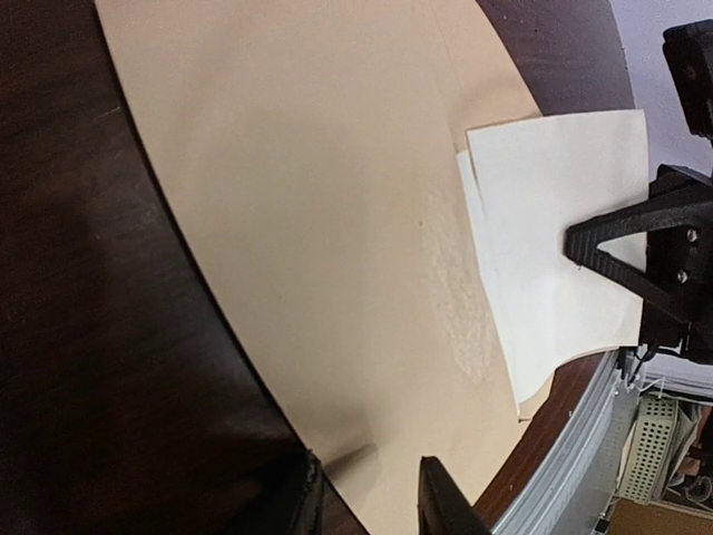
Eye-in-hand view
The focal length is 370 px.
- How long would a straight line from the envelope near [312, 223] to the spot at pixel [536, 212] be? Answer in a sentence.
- The distance of the envelope near [312, 223] from the spot at pixel [536, 212] is about 4 in.
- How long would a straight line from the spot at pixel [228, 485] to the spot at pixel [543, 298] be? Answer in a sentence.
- The distance of the spot at pixel [228, 485] from the spot at pixel [543, 298] is about 6 in.
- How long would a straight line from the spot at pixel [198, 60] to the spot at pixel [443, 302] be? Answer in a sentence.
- The distance of the spot at pixel [198, 60] from the spot at pixel [443, 302] is about 4 in.
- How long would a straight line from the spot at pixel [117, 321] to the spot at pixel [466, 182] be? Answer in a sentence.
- The distance of the spot at pixel [117, 321] from the spot at pixel [466, 182] is about 5 in.
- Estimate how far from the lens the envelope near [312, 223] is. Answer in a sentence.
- In this image, the depth of the envelope near [312, 223] is roughly 3 in.
